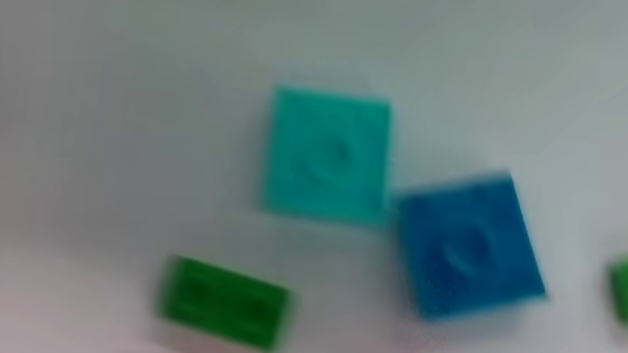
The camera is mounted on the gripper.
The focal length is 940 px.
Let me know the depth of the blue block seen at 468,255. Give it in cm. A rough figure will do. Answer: Relative to the camera, the blue block seen at 468,255 sits at a depth of 23 cm.
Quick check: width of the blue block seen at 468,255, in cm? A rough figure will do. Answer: Width-wise, the blue block seen at 468,255 comes in at 3 cm.
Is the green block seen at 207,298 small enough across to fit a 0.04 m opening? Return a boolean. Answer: true
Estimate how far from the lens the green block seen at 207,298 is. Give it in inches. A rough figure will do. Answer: Along the camera's viewing axis, the green block seen at 207,298 is 9 in out.
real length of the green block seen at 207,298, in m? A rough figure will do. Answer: In real life, the green block seen at 207,298 is about 0.03 m long.
